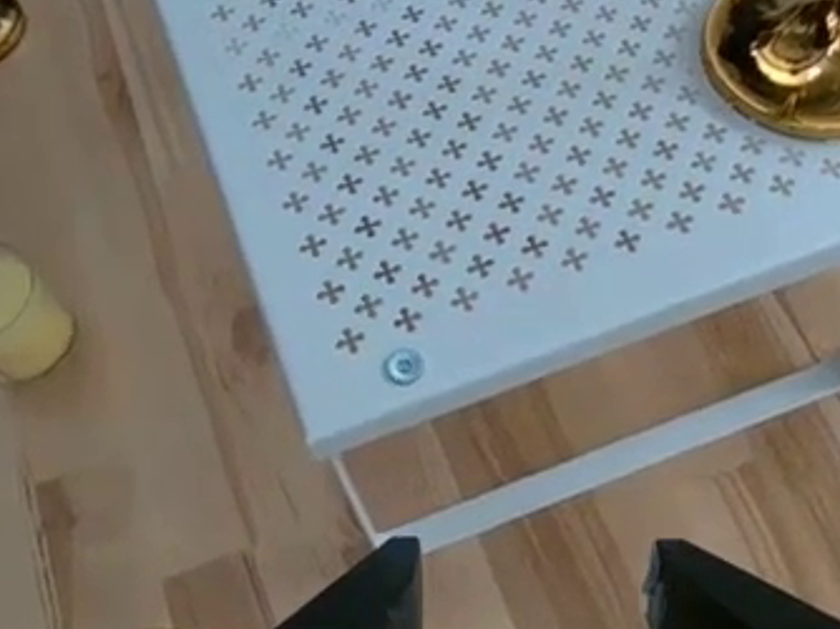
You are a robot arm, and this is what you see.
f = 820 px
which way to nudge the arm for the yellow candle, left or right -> left
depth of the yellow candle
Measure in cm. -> 35.3 cm
